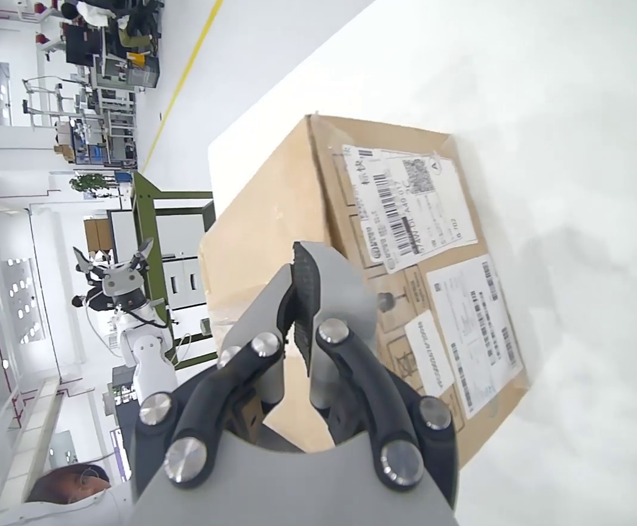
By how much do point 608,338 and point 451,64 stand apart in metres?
0.250

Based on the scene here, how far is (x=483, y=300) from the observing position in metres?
0.223

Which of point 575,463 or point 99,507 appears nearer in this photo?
point 575,463

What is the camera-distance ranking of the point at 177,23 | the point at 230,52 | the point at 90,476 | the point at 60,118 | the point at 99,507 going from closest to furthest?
1. the point at 99,507
2. the point at 90,476
3. the point at 230,52
4. the point at 177,23
5. the point at 60,118

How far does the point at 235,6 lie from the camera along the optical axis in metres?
1.799

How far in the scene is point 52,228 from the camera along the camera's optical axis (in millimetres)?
5015

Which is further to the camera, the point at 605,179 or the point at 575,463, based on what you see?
the point at 575,463

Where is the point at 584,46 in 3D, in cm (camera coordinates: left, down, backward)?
(-17.5, -14.2, -17.3)

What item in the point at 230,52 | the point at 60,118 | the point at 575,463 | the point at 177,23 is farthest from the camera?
the point at 60,118

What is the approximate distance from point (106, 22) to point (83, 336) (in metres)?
5.301

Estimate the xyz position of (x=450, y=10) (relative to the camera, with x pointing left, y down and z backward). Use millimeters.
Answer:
(-114, -217, -234)

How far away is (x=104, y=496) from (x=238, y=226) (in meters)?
0.607

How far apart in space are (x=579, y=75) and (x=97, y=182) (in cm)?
647.9

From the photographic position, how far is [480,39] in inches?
8.75

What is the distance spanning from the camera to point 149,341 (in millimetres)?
552

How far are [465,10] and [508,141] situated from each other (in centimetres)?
11.7

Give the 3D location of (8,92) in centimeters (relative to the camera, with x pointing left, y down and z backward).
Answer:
(542.9, -299.8, -424.8)

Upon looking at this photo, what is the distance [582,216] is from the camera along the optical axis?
0.195 metres

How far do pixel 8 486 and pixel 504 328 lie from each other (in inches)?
285.40

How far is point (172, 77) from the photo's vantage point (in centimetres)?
306.6

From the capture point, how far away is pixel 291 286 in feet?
0.373

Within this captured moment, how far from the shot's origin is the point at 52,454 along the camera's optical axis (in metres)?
4.390

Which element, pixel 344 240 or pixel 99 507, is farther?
pixel 99 507
